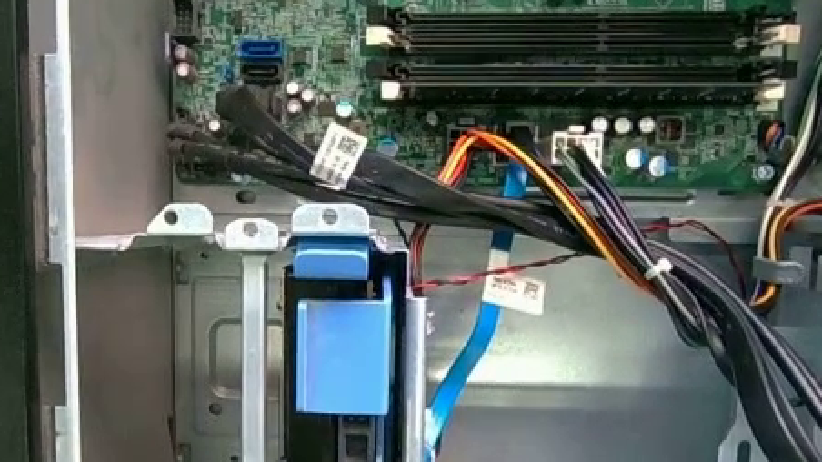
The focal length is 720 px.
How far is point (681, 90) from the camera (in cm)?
27.3
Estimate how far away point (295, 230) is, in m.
0.160
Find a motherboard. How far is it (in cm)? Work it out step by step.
Pixel: (595, 4)
Opposite edges: (171, 25), (793, 25)
Size in the image = 793 - 171 = 622 px
Actual size ≈ 23.6 cm
Depth = focal length × actual size / size in the image = 720 × 23.6 / 622 = 27.3 cm
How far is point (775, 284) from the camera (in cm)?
26.2
